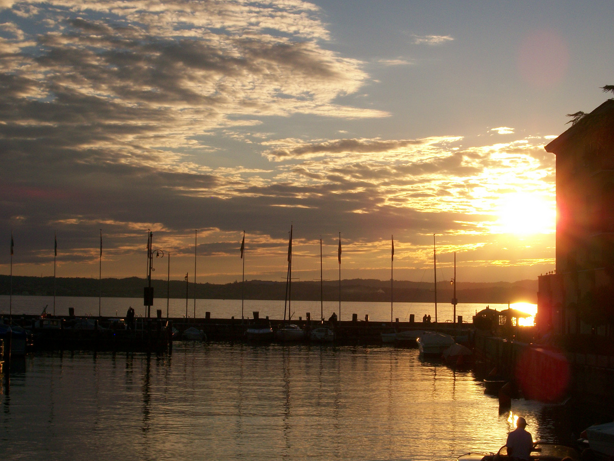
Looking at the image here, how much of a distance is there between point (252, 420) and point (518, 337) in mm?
32042

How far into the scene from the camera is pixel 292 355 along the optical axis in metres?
73.0

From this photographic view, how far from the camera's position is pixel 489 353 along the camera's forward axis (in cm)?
6323

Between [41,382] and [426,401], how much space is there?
79.7 feet

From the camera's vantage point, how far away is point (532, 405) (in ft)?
129

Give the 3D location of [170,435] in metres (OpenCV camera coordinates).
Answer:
(-5.48, 8.17, 28.10)

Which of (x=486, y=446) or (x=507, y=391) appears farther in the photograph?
(x=507, y=391)

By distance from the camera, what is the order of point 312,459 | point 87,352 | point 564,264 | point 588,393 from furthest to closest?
1. point 87,352
2. point 564,264
3. point 588,393
4. point 312,459

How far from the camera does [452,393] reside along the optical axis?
4531cm

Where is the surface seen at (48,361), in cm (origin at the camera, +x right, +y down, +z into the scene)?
(-2294, 1154, 6187)

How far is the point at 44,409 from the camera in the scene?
34.0 meters

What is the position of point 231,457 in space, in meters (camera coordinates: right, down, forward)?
(-2.64, 7.96, 24.69)

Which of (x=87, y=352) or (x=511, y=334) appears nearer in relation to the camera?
(x=511, y=334)

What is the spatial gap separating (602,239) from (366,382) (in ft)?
63.8

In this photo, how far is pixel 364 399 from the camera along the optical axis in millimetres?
40492

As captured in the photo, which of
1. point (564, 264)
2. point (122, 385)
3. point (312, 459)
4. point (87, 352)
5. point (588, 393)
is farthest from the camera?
point (87, 352)

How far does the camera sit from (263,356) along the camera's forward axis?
6954cm

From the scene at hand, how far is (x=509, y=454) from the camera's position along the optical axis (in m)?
19.4

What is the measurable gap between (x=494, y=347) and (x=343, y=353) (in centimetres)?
2102

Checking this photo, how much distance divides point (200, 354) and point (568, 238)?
3695 centimetres

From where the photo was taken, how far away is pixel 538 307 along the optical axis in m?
62.0

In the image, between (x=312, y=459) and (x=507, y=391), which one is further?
(x=507, y=391)

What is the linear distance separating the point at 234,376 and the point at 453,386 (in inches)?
610
